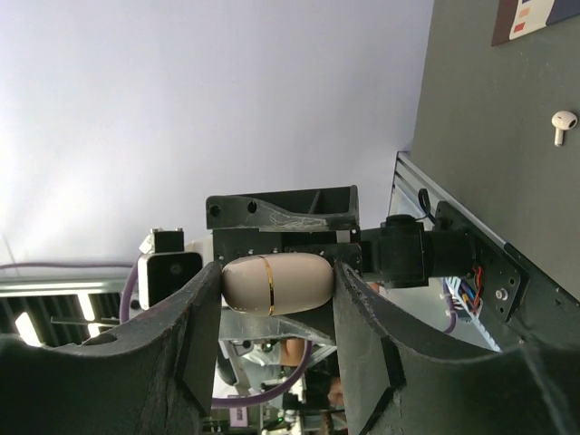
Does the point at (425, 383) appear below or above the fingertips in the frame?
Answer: below
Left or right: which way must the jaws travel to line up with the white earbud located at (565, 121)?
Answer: right
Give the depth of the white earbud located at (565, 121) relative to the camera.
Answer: approx. 310 mm
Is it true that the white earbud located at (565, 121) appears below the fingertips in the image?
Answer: no
